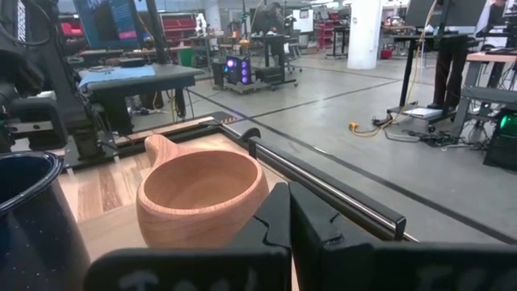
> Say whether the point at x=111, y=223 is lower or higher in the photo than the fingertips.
lower
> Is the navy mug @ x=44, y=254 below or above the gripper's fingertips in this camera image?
below
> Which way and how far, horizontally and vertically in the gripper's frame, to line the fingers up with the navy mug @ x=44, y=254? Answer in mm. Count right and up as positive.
(-134, -55)
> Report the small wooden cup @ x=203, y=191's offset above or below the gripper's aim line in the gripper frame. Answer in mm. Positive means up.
-58
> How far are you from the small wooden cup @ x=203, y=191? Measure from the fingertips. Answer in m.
0.128
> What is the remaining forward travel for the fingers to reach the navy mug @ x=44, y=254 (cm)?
2.1
